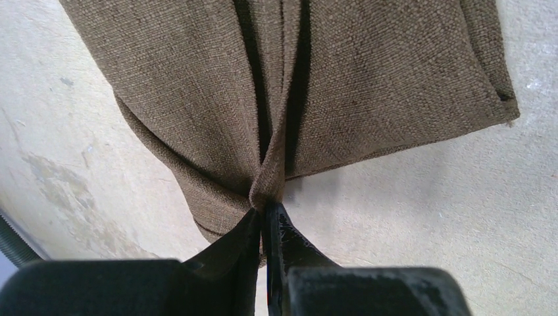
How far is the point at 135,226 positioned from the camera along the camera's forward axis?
0.838 feet

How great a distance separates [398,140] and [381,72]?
30mm

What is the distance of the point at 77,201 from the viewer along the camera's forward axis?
10.73 inches

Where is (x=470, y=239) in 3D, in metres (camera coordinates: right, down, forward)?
(0.090, 0.038, 0.135)

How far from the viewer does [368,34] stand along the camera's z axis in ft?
0.315

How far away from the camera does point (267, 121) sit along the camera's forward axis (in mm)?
127

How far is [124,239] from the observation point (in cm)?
28.1

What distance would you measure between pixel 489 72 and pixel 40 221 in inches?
17.92

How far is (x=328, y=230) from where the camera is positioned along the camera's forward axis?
16.7 centimetres

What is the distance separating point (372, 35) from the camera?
96mm

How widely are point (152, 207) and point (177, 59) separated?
0.146 m

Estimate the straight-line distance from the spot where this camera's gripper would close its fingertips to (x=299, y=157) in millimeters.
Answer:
35

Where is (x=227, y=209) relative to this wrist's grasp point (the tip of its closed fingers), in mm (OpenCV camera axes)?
(-22, 1, 4)

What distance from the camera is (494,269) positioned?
139 mm

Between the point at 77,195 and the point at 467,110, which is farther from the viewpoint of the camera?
the point at 77,195

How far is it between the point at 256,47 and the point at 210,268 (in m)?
0.084

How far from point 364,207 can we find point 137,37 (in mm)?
132

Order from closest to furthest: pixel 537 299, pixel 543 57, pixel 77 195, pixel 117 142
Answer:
pixel 543 57, pixel 537 299, pixel 117 142, pixel 77 195

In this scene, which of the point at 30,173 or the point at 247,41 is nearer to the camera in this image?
the point at 247,41

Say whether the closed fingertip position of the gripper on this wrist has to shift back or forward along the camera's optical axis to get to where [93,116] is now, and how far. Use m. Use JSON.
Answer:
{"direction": "forward", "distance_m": 0.041}

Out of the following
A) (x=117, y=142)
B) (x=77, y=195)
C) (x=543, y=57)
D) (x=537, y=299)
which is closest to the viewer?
(x=543, y=57)

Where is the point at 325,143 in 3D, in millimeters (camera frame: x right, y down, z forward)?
(19, -7, 125)

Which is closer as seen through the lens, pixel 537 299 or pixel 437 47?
pixel 437 47

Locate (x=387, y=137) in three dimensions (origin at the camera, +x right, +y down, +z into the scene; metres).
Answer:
(0.043, -0.009, 0.116)

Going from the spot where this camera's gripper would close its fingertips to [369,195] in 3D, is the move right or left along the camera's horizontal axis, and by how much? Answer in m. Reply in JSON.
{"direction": "right", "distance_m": 0.051}

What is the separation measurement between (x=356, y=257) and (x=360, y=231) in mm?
24

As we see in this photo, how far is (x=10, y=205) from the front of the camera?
1.138 ft
